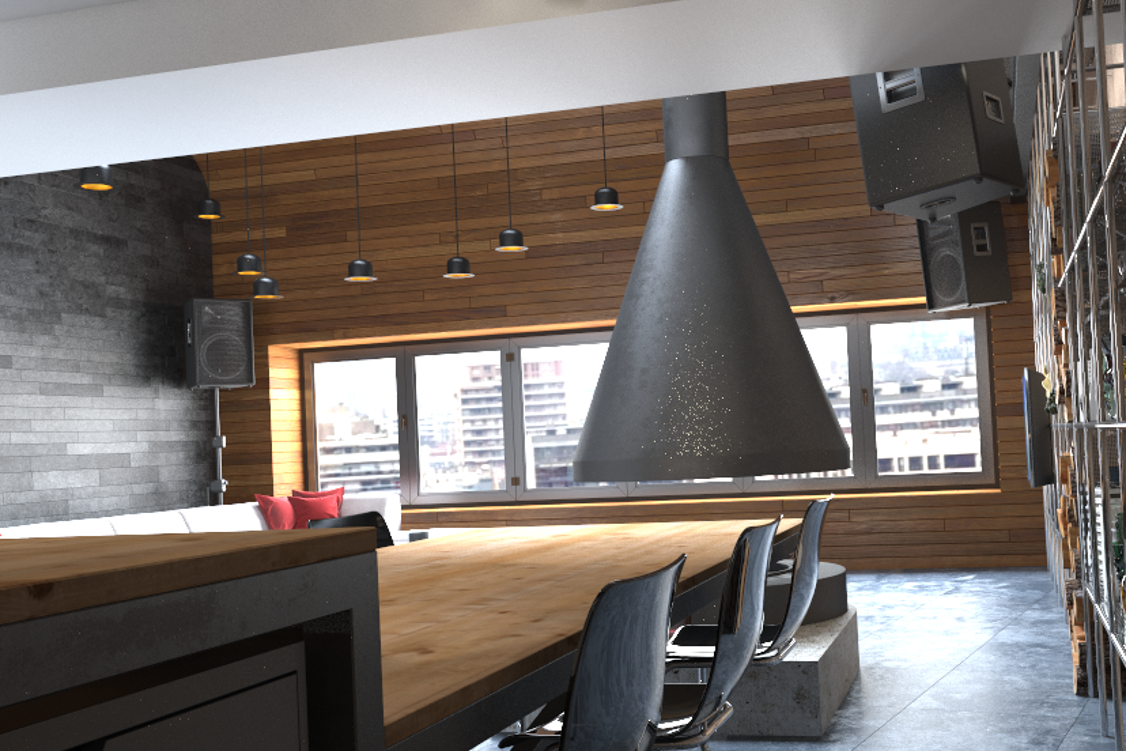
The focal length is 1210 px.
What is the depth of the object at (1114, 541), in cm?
426.5
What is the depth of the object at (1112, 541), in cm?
408.3
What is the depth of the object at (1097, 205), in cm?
425.4
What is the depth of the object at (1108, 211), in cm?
409.9
